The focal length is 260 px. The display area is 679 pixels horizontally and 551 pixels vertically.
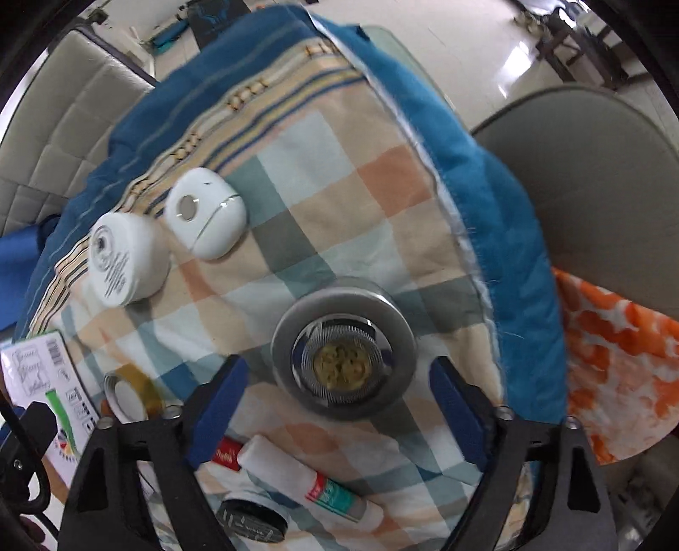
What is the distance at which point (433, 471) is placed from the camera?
185 millimetres

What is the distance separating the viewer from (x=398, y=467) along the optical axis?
190mm

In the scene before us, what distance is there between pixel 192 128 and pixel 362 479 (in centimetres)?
32.6

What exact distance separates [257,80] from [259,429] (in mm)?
271

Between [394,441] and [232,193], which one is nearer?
[232,193]

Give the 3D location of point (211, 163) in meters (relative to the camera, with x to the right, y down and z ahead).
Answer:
(-0.084, -0.084, 0.146)

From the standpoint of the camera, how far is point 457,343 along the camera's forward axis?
17.1cm

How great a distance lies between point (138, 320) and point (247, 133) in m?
0.188

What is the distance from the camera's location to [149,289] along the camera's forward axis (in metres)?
0.175

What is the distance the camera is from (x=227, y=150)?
140 mm

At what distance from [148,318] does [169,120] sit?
0.558ft

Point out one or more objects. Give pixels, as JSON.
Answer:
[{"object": "round metal light fitting", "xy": [344, 365]}]

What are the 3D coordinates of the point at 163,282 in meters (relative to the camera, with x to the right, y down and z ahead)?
(-0.143, -0.005, 0.181)

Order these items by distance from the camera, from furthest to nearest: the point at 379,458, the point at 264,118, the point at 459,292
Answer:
the point at 379,458 > the point at 459,292 > the point at 264,118

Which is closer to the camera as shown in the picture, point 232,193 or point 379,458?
point 232,193

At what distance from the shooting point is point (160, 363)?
0.197 metres

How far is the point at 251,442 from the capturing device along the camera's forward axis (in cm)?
19.7

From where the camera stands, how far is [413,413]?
175 mm
